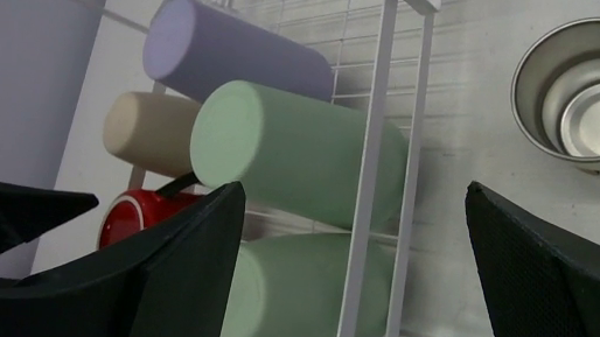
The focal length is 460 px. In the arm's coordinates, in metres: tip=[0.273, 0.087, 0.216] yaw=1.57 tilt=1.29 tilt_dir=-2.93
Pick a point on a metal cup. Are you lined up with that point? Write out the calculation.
Metal cup: at (595, 88)
Going straight down, the gripper lands at: (537, 229)
Gap right in the image ≈ 0.051 m
Gap up in the image ≈ 0.087 m
Image right, in the arm's axes = (cos(yaw), sin(yaw)) = (cos(1.57), sin(1.57)) = (0.001, 1.000)
Image up, in the arm's axes = (-sin(yaw), cos(yaw)) = (-1.000, 0.001)
Move = gap right × image right + gap up × image up = 0.051 × (0.001, 1.000) + 0.087 × (-1.000, 0.001) = (-0.087, 0.051) m
New position = tip + move = (0.273, 0.087) + (-0.087, 0.051) = (0.186, 0.138) m
Distance to move = √((-0.087)² + 0.051²) = 0.101 m
Lined up (within 0.02 m)? 0.101 ≥ 0.02, so no
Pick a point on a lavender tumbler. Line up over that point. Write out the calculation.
Lavender tumbler: at (199, 48)
Going straight down, the gripper lands at: (537, 229)
Gap right in the image ≈ -0.146 m
Gap up in the image ≈ 0.107 m
Image right, in the arm's axes = (cos(yaw), sin(yaw)) = (cos(1.57), sin(1.57)) = (0.001, 1.000)
Image up, in the arm's axes = (-sin(yaw), cos(yaw)) = (-1.000, 0.001)
Move = gap right × image right + gap up × image up = -0.146 × (0.001, 1.000) + 0.107 × (-1.000, 0.001) = (-0.107, -0.146) m
New position = tip + move = (0.273, 0.087) + (-0.107, -0.146) = (0.166, -0.059) m
Distance to move = √((-0.107)² + (-0.146)²) = 0.181 m
Lined up before the move (within 0.02 m)? 0.181 ≥ 0.02, so no
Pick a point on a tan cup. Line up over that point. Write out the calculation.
Tan cup: at (146, 124)
Going straight down, the gripper lands at: (537, 229)
Gap right in the image ≈ -0.240 m
Gap up in the image ≈ 0.082 m
Image right, in the arm's axes = (cos(yaw), sin(yaw)) = (cos(1.57), sin(1.57)) = (0.001, 1.000)
Image up, in the arm's axes = (-sin(yaw), cos(yaw)) = (-1.000, 0.001)
Move = gap right × image right + gap up × image up = -0.240 × (0.001, 1.000) + 0.082 × (-1.000, 0.001) = (-0.082, -0.240) m
New position = tip + move = (0.273, 0.087) + (-0.082, -0.240) = (0.191, -0.153) m
Distance to move = √((-0.082)² + (-0.240)²) = 0.254 m
Lined up before the move (within 0.02 m)? 0.254 ≥ 0.02, so no
